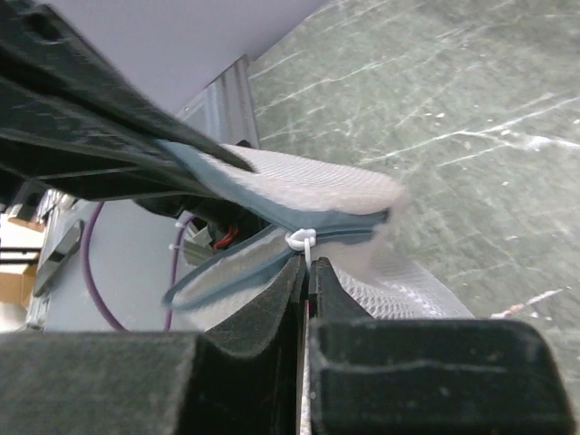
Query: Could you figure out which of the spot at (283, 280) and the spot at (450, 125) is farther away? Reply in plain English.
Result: Probably the spot at (450, 125).
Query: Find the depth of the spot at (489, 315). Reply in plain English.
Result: Close to 271 mm.
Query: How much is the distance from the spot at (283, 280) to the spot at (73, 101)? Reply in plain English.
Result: About 89 mm apart.
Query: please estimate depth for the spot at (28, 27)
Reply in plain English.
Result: It's roughly 124 mm from the lens.
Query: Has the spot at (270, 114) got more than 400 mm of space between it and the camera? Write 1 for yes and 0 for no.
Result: 1
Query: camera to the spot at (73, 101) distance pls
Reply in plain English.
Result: 132 mm.
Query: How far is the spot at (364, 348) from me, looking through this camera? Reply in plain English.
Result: I'd estimate 32 mm.
